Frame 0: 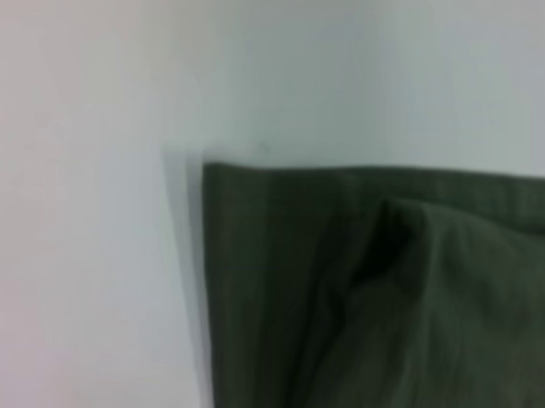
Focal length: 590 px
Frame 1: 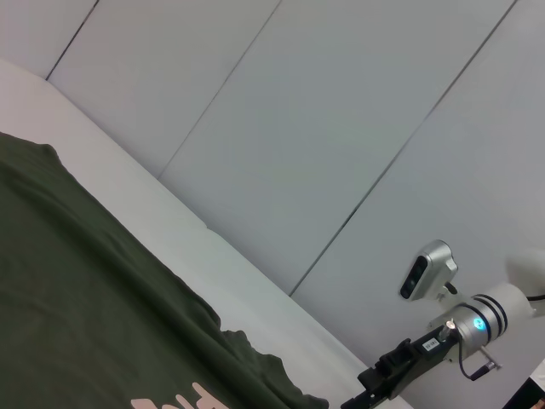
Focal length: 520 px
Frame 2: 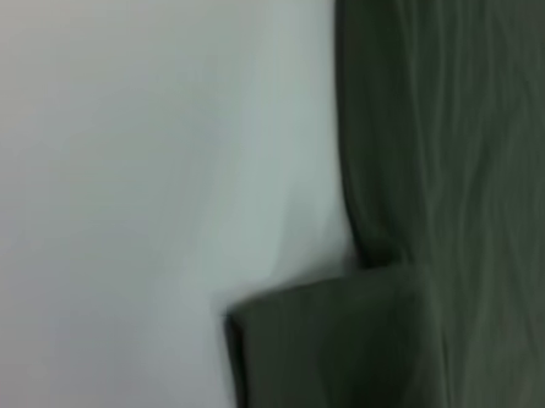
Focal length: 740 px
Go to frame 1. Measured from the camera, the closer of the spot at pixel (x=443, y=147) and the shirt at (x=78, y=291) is the shirt at (x=78, y=291).
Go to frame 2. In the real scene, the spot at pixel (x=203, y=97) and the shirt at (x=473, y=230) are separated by 198 mm, point to point.
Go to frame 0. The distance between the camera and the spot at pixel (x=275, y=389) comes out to 229 mm.
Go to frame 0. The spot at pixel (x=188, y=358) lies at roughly 211 mm from the camera.
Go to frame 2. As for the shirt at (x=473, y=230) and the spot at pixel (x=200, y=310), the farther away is the shirt at (x=473, y=230).
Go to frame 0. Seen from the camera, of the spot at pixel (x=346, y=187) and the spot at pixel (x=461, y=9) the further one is the spot at pixel (x=461, y=9).
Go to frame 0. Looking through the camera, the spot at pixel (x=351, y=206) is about 261 mm away.
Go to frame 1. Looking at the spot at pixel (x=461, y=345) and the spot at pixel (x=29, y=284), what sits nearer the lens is the spot at pixel (x=29, y=284).
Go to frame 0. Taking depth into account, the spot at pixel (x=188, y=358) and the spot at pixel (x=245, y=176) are 73 mm apart.
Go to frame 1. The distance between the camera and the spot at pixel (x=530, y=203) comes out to 838 mm.
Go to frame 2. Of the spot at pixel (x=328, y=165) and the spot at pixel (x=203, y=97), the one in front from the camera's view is the spot at pixel (x=203, y=97).
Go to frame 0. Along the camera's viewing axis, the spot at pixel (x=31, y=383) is 181 mm out.
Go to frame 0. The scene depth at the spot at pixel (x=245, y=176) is 234 mm.
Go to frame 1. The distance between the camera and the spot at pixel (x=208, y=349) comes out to 495 mm.
